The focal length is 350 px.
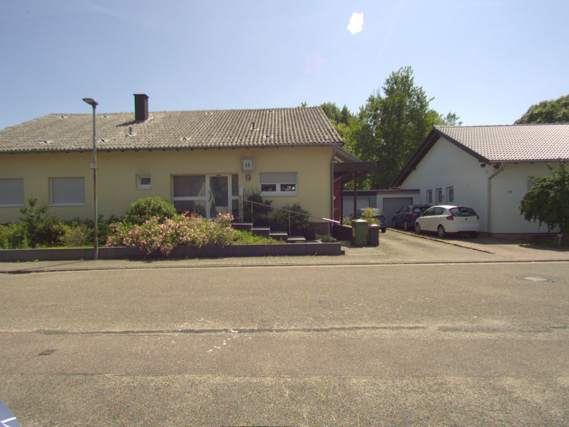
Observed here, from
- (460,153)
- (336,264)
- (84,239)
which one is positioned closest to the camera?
(336,264)

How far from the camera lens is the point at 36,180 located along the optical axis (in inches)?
583

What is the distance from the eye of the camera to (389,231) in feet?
73.6

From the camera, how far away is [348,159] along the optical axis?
1866 cm

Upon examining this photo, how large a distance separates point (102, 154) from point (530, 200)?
1773 centimetres

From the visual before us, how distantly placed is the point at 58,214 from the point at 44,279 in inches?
346

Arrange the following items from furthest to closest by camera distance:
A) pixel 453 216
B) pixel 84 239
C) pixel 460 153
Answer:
pixel 460 153 > pixel 453 216 > pixel 84 239

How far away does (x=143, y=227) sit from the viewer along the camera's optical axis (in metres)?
11.2

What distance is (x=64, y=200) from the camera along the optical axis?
1500cm

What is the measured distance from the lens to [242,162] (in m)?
14.9

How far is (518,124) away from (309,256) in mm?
70663

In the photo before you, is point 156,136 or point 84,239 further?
point 156,136

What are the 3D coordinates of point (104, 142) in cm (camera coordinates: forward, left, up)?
(1495, 785, 301)

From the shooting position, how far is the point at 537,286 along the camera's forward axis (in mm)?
6928

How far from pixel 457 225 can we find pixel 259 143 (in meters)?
10.0

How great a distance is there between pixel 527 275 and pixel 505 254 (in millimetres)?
4126

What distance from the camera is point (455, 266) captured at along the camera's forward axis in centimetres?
935

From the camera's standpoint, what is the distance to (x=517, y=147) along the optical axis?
18010 mm

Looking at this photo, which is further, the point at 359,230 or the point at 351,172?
the point at 351,172

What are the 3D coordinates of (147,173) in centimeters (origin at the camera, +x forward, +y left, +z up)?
(1484, 590, 168)

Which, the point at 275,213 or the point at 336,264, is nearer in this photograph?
the point at 336,264

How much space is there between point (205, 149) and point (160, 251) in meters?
5.55

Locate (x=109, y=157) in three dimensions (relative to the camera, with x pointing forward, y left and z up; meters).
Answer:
(14.83, 7.56, 2.35)
